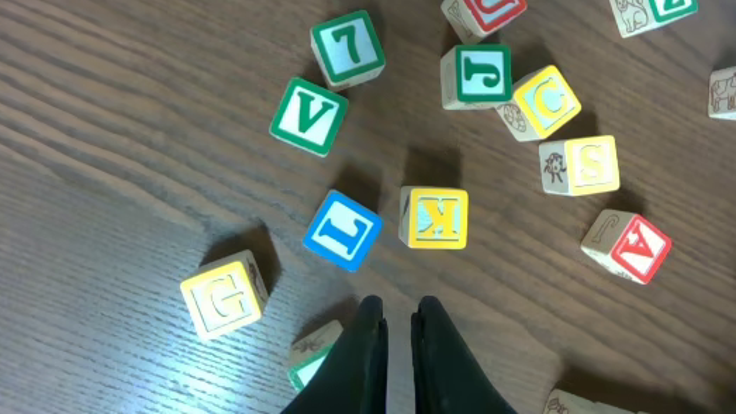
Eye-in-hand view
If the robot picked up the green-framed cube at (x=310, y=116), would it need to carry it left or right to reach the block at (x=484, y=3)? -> Right
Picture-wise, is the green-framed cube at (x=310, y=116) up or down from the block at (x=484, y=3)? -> Down
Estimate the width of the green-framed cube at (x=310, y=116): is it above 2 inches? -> Nope
